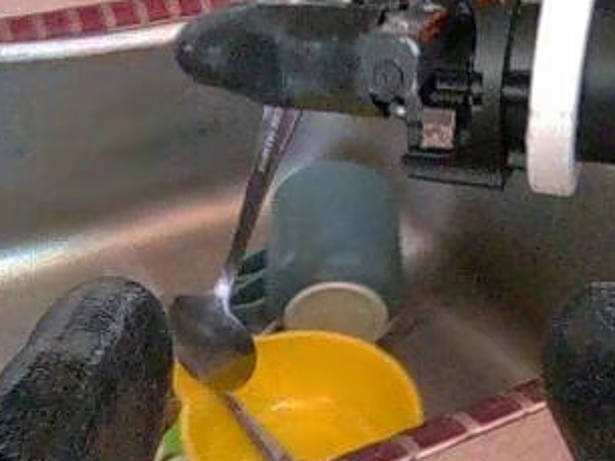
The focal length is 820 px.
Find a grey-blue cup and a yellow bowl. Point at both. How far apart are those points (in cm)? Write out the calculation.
Grey-blue cup: pixel (331, 250), depth ≈ 44.0 cm
Yellow bowl: pixel (327, 395), depth ≈ 39.7 cm
Offset in the image plane ≈ 7.1 cm
Depth offset = 44.0 − 39.7 = 4.3 cm
Total distance = √(offset in the image plane² + depth offset²) = √(7.1² + 4.3²) = 8.3 cm
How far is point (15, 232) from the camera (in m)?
0.49
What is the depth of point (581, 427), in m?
0.09
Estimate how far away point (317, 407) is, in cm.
39.6
